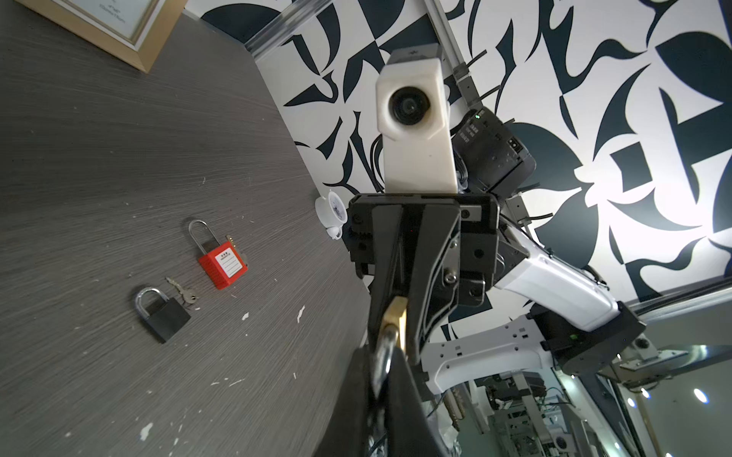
**Could you tell me how far apart the black lock at x=164, y=312 and the spot at x=217, y=317 really are in cm?**
6.6

**What is the distance between the spot at x=173, y=358 and the spot at x=402, y=386, measured point to point in cm?**
29.0

**So how far away from us is the black lock at x=164, y=312 in this picture in cm?**
25.1

**Which one is more distant from the lens: the spot at x=580, y=122 or the spot at x=402, y=386?**
spot at x=580, y=122

**From the camera, how far is the spot at x=289, y=398 in cm?**
35.6

